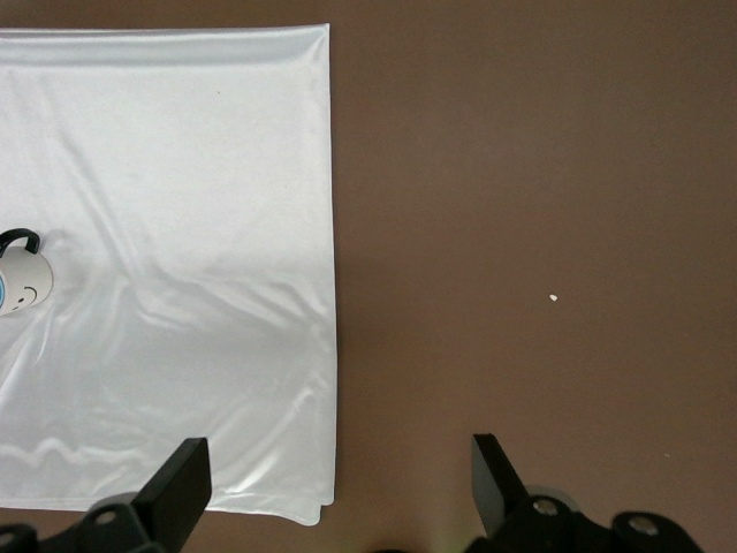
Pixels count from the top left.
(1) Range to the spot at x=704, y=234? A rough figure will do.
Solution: The camera is 59 centimeters from the spot at x=704, y=234.
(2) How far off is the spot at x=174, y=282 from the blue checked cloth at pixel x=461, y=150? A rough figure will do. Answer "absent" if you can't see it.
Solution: absent
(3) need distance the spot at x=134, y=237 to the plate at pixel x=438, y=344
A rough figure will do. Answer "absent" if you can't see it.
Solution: absent
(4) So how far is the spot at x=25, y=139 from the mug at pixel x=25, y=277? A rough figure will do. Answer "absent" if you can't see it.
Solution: Straight line: 19 centimeters.
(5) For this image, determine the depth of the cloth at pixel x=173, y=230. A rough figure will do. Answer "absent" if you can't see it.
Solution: 62 centimeters or so.
